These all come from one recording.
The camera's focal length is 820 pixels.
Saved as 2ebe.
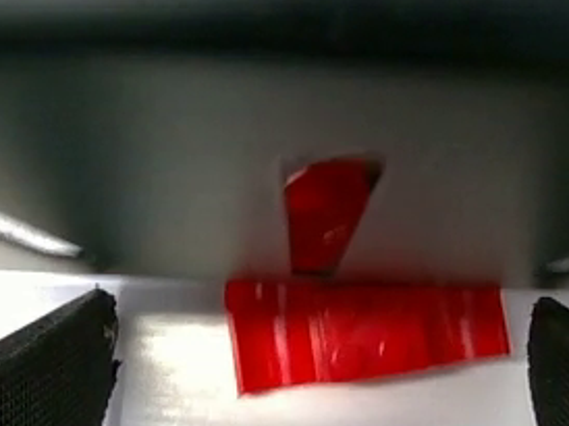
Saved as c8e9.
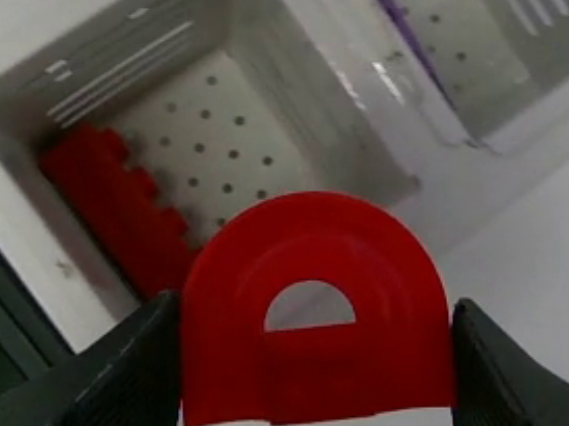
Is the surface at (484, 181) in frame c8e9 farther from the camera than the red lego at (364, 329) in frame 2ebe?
Yes

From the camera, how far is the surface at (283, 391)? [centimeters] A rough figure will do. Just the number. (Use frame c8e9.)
14

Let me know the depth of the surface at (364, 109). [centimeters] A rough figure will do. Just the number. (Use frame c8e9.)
19

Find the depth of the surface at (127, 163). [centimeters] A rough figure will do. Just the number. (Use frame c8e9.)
29

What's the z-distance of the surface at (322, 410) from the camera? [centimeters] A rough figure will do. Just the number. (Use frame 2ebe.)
15

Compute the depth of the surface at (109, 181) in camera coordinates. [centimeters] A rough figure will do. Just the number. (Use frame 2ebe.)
7

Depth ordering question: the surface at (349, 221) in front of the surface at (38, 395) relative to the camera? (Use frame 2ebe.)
Yes

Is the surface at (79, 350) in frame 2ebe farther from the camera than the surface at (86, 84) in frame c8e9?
No

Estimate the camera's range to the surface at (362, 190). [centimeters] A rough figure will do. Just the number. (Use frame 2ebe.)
7

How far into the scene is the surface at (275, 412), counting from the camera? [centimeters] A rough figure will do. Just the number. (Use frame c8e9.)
14

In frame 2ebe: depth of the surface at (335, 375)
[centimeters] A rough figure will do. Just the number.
14

